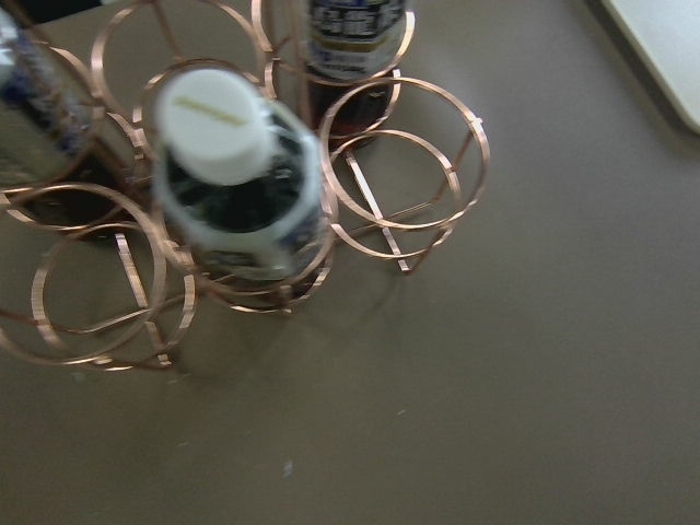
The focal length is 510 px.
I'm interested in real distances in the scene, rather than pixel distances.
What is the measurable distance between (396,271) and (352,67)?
0.498 feet

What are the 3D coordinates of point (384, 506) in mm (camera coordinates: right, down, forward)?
(24, 168, 355)

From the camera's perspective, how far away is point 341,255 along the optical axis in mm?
394

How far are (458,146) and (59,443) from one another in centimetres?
37.4

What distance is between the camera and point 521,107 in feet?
1.405

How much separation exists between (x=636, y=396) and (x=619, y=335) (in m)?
0.046

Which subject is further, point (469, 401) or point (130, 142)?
point (130, 142)

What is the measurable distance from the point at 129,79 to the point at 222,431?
0.293 metres

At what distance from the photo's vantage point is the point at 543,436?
369 millimetres

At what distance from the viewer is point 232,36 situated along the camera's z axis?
43.3cm

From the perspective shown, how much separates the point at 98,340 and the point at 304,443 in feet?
0.552

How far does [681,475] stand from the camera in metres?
0.366

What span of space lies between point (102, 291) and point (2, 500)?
156 mm

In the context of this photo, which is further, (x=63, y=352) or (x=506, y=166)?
(x=506, y=166)

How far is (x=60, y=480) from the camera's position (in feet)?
1.152

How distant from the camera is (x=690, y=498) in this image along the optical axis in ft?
1.191

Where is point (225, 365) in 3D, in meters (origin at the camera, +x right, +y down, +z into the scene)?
(-0.091, 0.073, 0.372)

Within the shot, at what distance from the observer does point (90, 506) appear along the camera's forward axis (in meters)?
0.348

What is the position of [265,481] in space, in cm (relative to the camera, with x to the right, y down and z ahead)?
(-6.0, 15.1, 35.6)

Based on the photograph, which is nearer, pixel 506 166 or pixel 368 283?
pixel 368 283

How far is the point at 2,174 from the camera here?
279 millimetres
